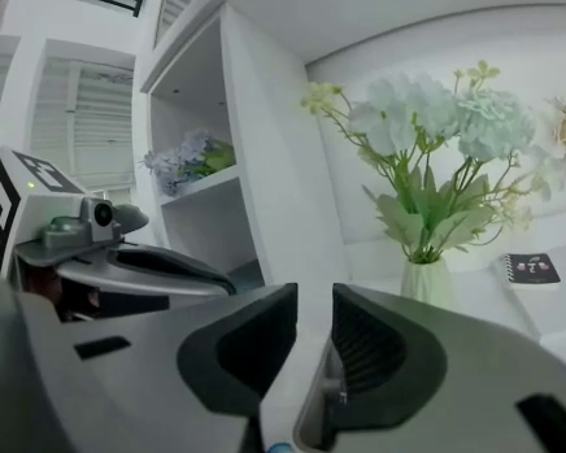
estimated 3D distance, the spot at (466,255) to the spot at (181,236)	56.6 cm
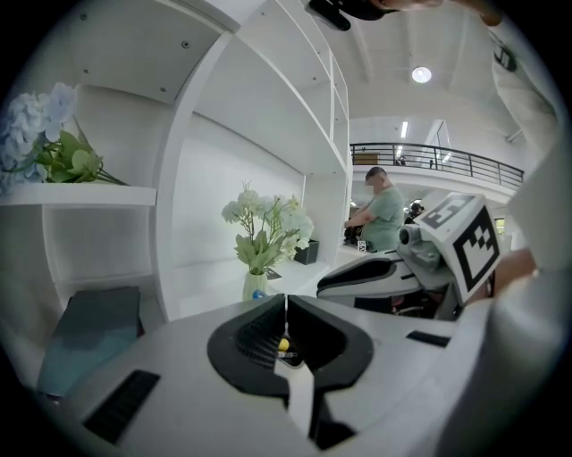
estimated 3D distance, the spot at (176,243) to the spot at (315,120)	48.7 cm
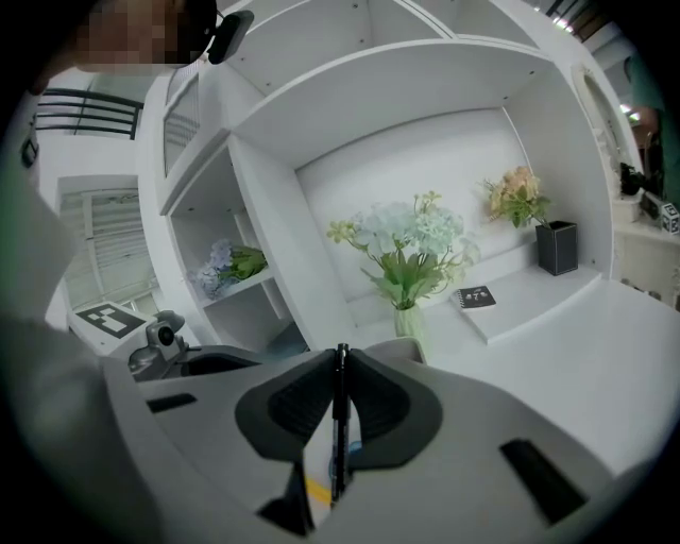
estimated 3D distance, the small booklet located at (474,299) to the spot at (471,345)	13.5 cm
